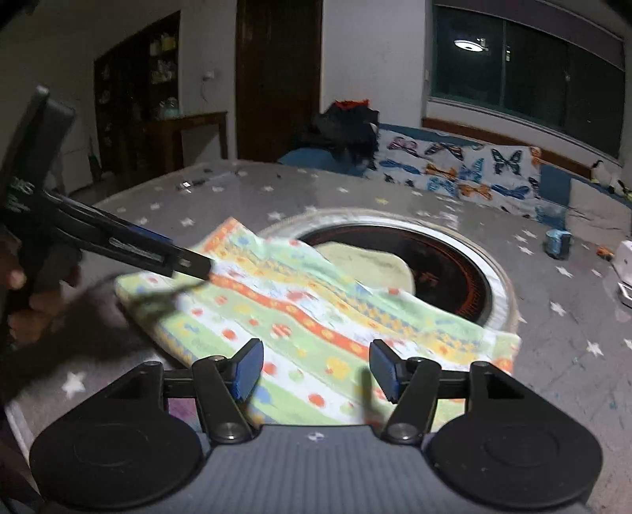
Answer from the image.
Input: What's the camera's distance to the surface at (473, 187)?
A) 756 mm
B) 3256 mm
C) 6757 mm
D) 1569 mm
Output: D
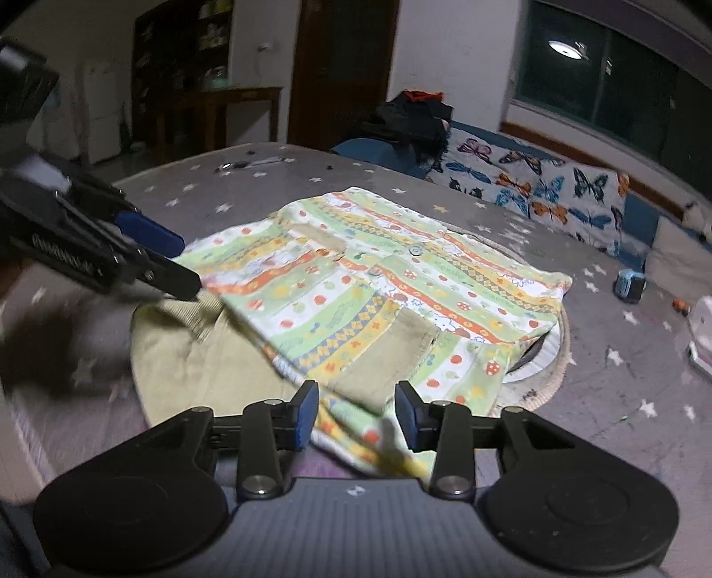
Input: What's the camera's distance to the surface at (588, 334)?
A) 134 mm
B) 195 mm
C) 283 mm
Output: C
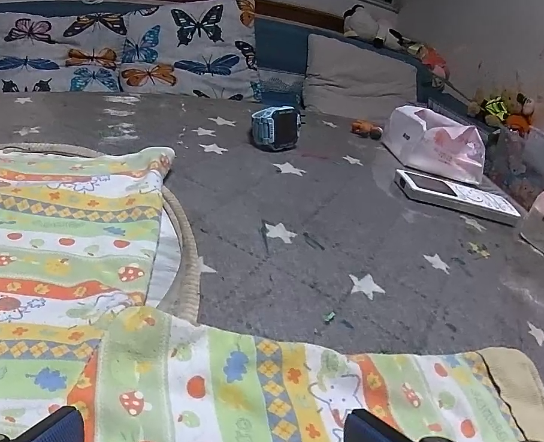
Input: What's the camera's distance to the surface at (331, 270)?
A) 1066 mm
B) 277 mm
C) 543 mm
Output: B
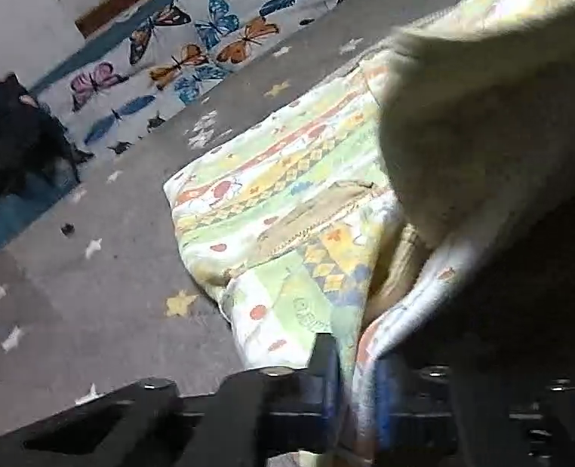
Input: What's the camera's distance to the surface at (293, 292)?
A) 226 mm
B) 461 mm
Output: A
